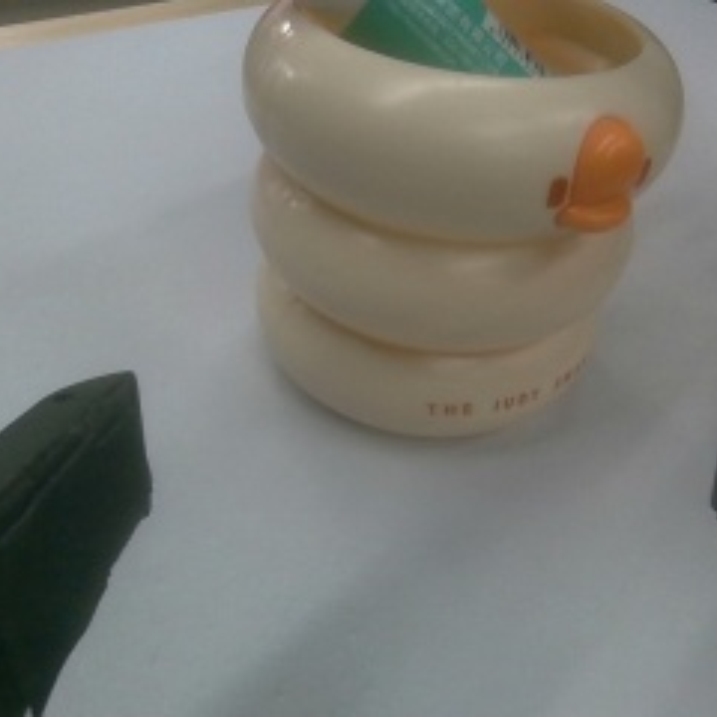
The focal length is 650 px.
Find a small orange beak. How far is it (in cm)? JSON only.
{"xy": [610, 162], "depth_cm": 11.9}
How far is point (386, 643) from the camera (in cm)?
14.4
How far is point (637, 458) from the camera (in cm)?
18.6
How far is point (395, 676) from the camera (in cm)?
13.9
